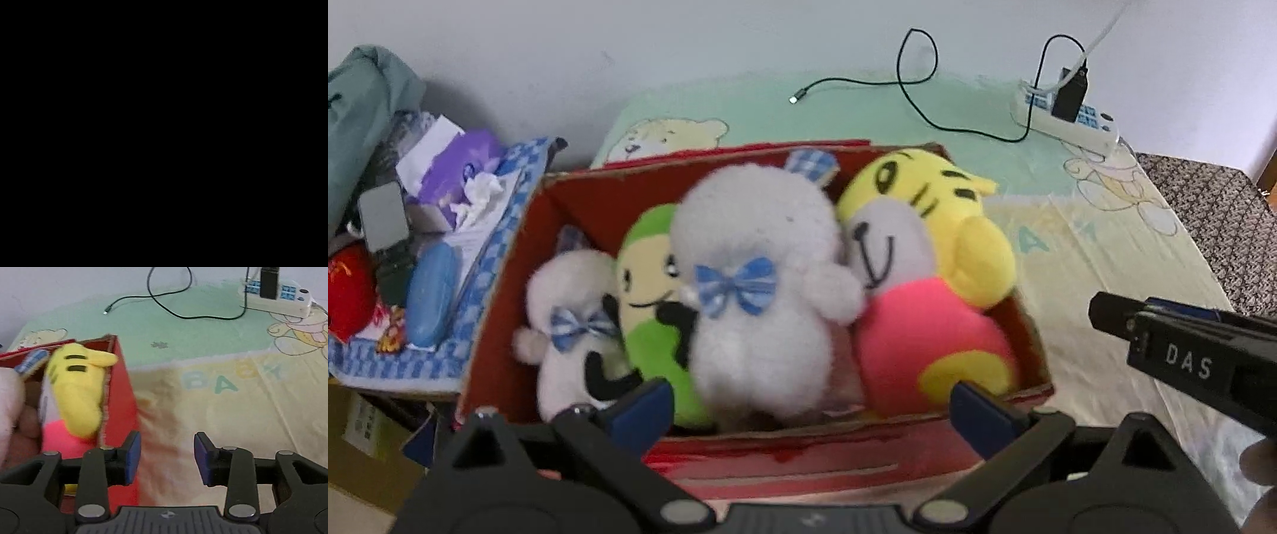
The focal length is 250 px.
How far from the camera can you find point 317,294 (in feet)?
2.093

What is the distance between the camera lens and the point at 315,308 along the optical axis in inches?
19.20

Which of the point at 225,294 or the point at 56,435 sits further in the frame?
the point at 225,294

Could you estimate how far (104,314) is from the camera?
595 mm

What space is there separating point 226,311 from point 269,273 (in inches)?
5.13

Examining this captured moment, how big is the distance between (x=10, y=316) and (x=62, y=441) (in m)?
0.662

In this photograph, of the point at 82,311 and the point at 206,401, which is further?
the point at 82,311

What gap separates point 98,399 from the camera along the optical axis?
0.219 m

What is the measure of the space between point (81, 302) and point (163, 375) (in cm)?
39.5

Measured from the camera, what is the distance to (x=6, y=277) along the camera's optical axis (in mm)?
562

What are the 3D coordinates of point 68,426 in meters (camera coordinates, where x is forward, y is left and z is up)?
(0.203, 0.079, -0.023)

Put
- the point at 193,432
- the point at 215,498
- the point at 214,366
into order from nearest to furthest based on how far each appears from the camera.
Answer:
the point at 215,498 < the point at 193,432 < the point at 214,366

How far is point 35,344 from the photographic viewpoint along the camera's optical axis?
21.74 inches

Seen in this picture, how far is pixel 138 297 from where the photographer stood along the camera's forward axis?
62.6 centimetres

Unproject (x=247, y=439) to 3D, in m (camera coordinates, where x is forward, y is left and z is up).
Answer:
(0.321, -0.109, -0.053)

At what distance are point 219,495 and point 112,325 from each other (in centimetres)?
43.0

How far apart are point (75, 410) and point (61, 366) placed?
47 millimetres

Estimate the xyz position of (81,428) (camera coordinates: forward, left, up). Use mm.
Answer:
(197, 66, -23)

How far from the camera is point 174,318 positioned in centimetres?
53.7

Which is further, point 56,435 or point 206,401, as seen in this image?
point 206,401

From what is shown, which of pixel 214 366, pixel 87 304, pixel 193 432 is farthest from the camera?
pixel 87 304

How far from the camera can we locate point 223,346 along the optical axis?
1.483ft

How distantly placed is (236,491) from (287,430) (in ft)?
0.949
